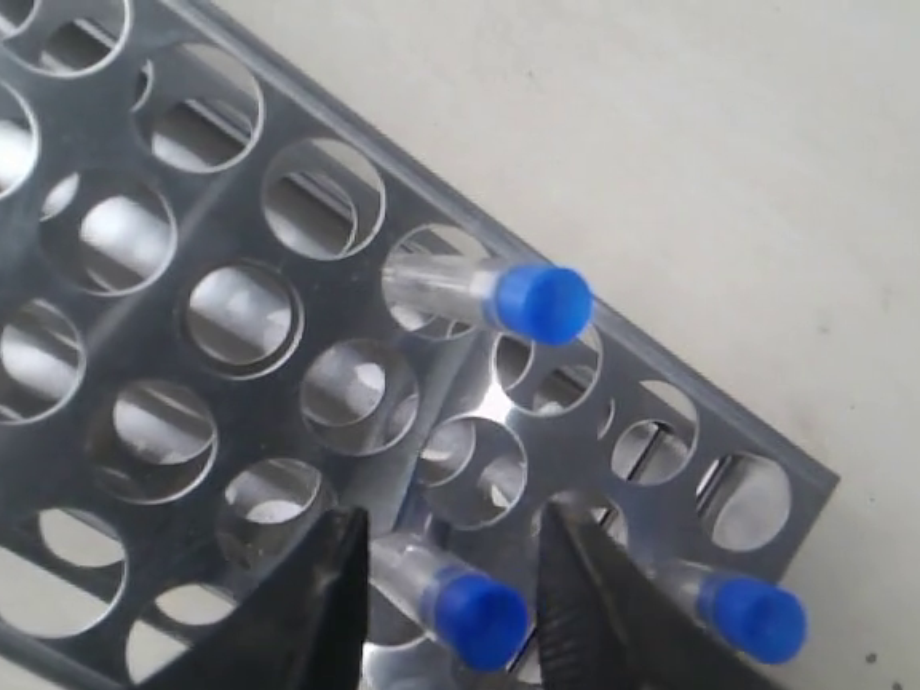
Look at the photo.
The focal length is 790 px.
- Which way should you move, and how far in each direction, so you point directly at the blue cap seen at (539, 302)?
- Right 1.2 cm and up 3.9 cm.
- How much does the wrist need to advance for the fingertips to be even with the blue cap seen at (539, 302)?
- 0.7 cm.
